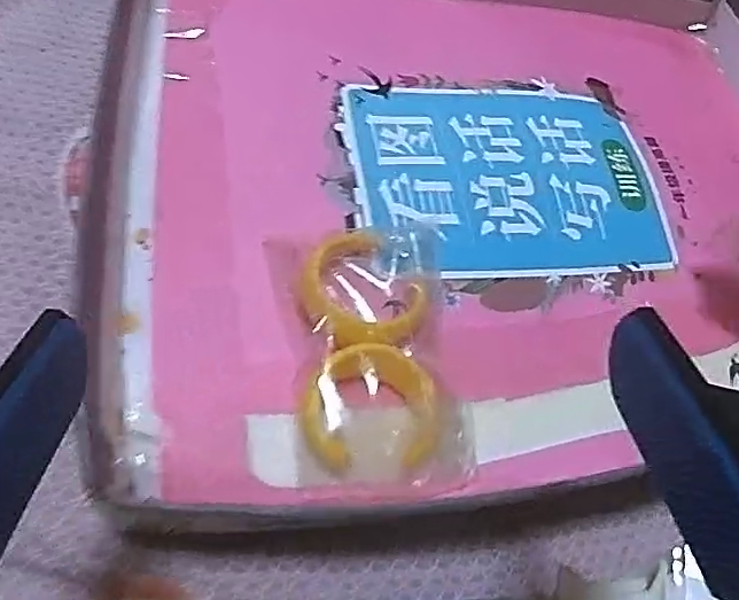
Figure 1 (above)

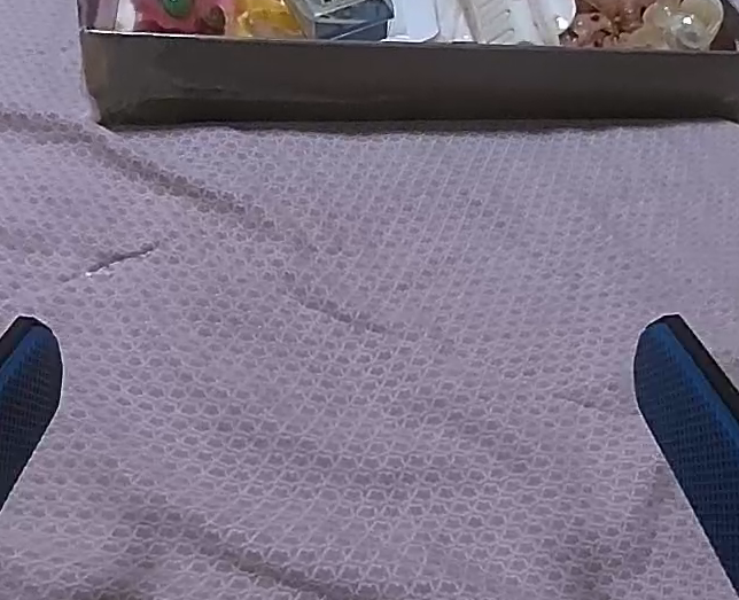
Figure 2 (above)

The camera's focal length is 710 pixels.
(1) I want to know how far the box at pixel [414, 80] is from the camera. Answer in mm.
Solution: 246
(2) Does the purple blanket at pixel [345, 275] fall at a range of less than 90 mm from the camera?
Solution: No
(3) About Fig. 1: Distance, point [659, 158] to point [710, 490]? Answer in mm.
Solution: 223
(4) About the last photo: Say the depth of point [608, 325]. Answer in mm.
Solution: 220
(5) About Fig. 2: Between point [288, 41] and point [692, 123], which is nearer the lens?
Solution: point [288, 41]
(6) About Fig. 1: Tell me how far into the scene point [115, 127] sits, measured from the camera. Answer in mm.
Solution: 201
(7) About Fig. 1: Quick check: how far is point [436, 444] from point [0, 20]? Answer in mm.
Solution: 209
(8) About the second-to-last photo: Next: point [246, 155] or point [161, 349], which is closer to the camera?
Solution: point [161, 349]
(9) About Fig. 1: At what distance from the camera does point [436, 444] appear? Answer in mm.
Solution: 191
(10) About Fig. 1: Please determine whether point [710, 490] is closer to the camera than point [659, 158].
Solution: Yes
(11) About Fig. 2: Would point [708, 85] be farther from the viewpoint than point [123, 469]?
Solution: Yes
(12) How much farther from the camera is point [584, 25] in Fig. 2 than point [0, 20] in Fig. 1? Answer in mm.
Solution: 62
